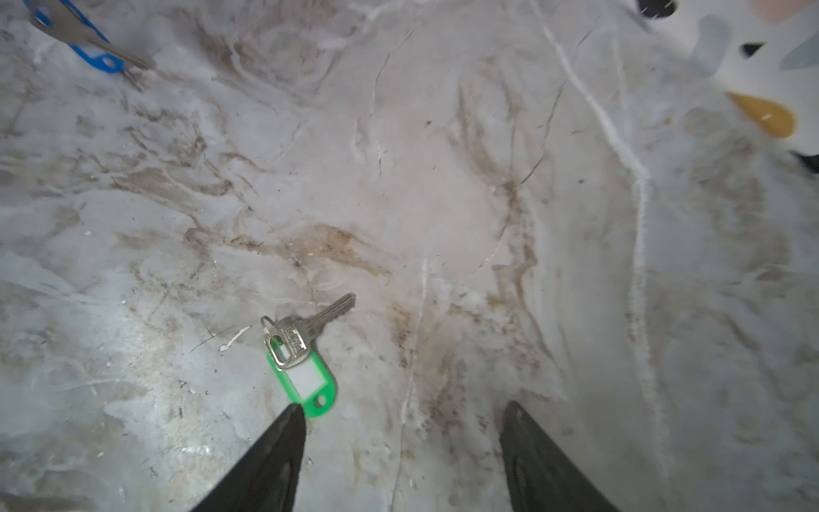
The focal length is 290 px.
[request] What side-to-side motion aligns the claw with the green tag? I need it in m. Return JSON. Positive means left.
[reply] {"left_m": 0.05}
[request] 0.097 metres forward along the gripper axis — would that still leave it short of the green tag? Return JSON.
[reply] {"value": false}
